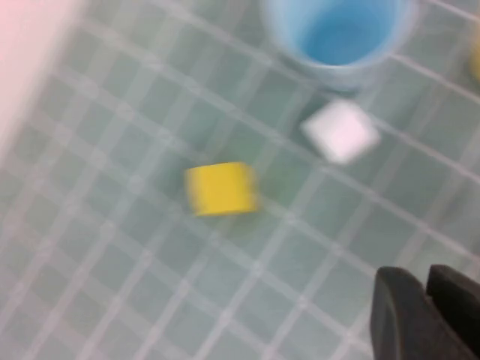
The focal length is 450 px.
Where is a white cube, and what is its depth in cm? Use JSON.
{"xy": [340, 130], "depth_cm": 32.4}
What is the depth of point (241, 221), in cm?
37.4
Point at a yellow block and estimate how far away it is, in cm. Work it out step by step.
Pixel: (220, 187)
Endpoints: (217, 164), (224, 213)
Apparent size = √((224 - 217)² + (213 - 164)²) = 49 px
Actual size ≈ 3.8 cm
Depth = focal length × actual size / apparent size = 450 × 3.8 / 49 = 34.9 cm
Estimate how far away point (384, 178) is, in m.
0.35
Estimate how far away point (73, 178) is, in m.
0.42
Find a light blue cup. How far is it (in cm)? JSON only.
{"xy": [340, 40], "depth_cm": 36.7}
